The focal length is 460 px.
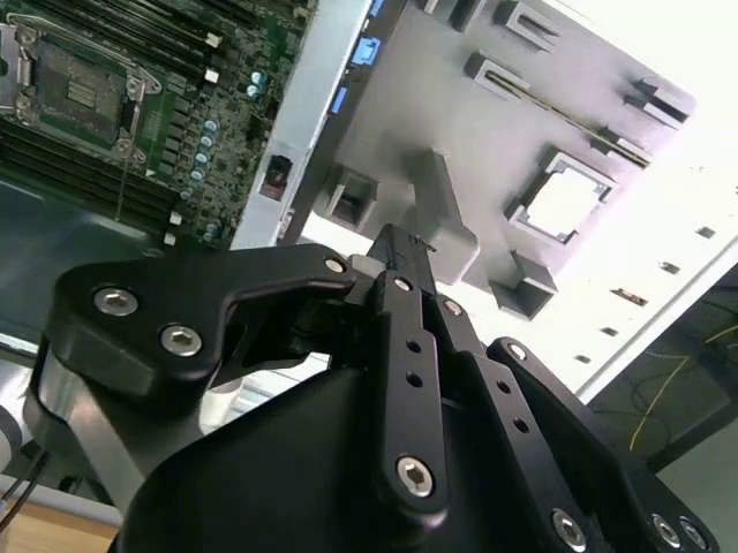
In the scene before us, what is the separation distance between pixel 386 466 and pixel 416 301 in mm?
56

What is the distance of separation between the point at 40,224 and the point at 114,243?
5.0 cm

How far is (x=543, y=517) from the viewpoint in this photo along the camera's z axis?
2.54 inches

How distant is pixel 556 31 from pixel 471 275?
19.8 centimetres

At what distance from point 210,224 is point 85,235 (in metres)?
0.10

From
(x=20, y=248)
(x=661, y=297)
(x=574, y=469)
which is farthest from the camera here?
(x=661, y=297)

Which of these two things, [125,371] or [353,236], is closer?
[125,371]

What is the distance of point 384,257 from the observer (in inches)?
5.78

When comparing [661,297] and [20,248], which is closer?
[20,248]

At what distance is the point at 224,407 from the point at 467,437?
0.22m

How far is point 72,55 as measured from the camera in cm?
30.6

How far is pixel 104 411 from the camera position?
0.216 feet

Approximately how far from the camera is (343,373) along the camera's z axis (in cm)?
8.8

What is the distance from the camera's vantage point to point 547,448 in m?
0.08

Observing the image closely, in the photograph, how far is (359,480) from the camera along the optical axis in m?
0.07

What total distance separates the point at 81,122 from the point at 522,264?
1.163ft

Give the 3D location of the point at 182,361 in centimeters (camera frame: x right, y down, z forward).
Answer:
(-2.7, 1.3, 6.7)

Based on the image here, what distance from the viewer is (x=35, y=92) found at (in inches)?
12.55

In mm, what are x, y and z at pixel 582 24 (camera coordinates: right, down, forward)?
(143, -166, 300)

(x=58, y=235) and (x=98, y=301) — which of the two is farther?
(x=58, y=235)

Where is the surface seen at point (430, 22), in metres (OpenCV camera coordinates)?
(0.042, -0.167, 0.301)

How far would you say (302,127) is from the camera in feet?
0.59

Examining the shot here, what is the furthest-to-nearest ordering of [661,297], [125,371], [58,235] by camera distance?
[661,297], [58,235], [125,371]
